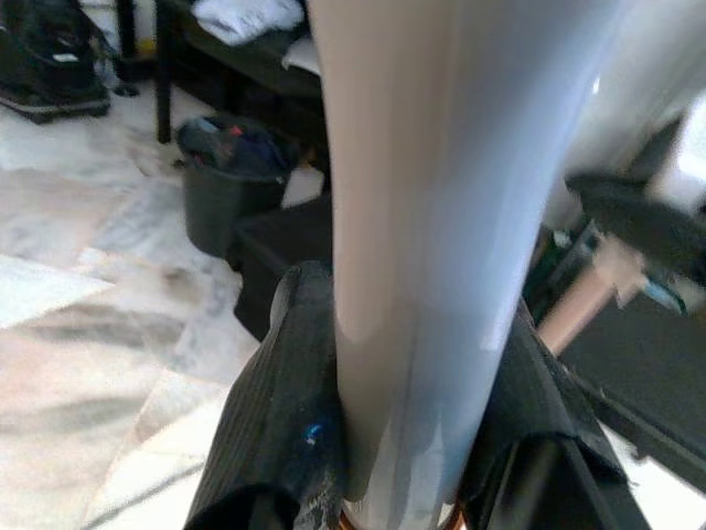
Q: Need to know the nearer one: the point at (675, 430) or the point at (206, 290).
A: the point at (675, 430)
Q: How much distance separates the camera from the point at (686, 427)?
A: about 23.2 inches
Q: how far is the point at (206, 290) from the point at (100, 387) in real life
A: about 11.5 inches
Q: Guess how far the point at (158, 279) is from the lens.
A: about 38.7 inches
